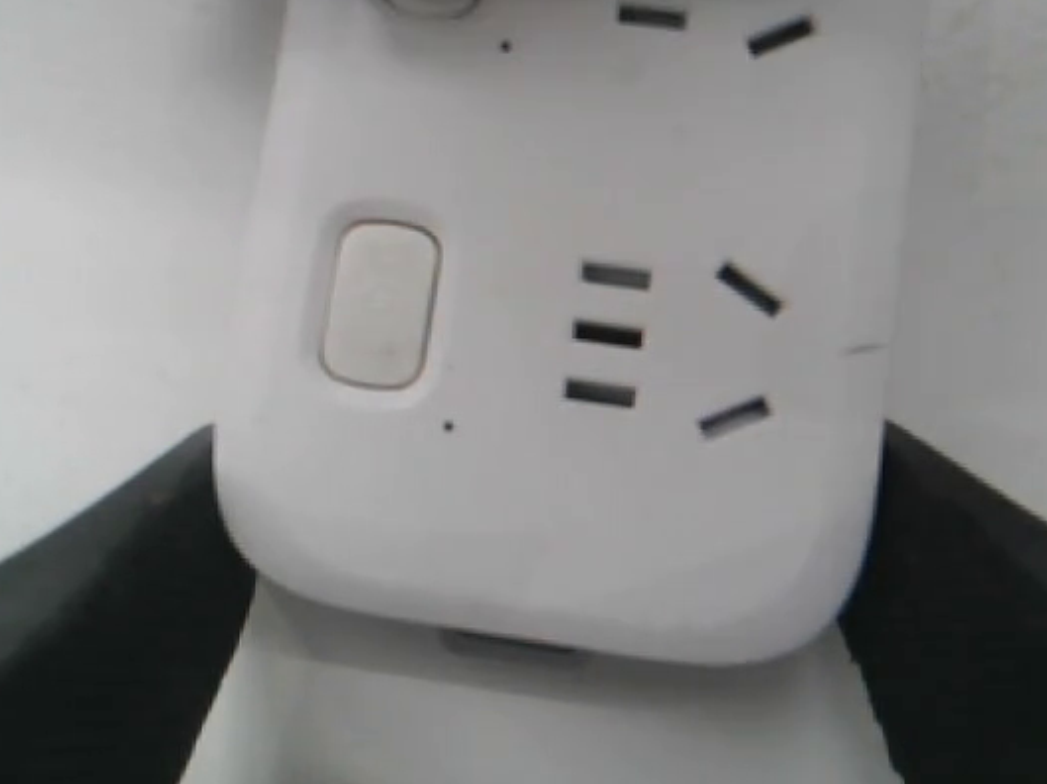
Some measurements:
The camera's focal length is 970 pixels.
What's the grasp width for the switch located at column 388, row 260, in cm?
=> The estimated width of the switch located at column 388, row 260 is 1 cm.
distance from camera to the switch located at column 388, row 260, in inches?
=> The z-distance from the camera to the switch located at column 388, row 260 is 4 in.
